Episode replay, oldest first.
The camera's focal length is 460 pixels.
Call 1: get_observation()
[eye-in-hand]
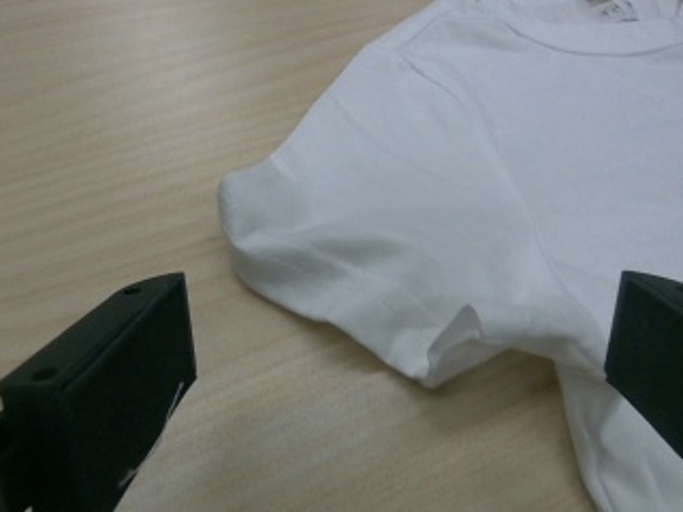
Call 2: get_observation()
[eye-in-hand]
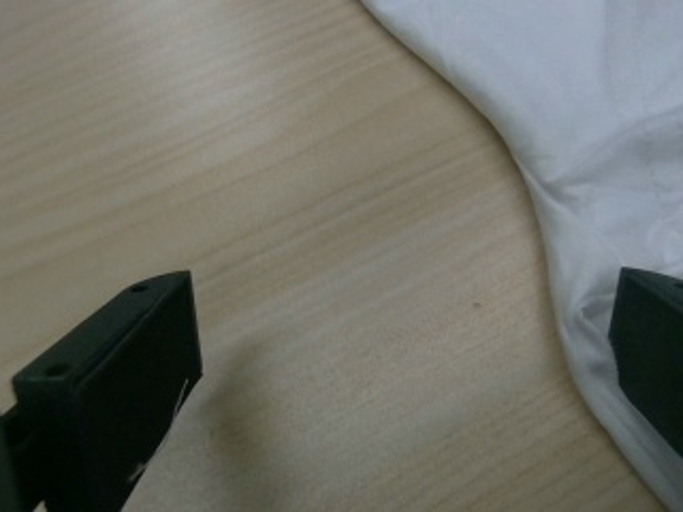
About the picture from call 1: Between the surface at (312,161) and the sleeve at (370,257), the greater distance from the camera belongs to the surface at (312,161).
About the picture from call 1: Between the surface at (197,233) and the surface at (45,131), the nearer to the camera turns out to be the surface at (197,233).
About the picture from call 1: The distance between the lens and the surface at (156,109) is 18.8 cm.
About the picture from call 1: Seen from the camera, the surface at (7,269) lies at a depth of 14.7 cm.
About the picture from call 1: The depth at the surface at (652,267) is 14.9 cm.
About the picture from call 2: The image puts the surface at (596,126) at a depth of 14.6 cm.
